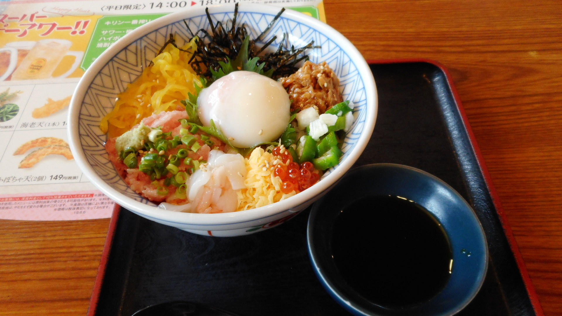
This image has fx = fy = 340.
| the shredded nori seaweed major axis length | 9.1 cm |
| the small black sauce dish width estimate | 9.2 cm |
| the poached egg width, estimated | 4.4 cm |
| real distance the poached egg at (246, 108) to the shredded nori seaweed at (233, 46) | 5.4 cm |
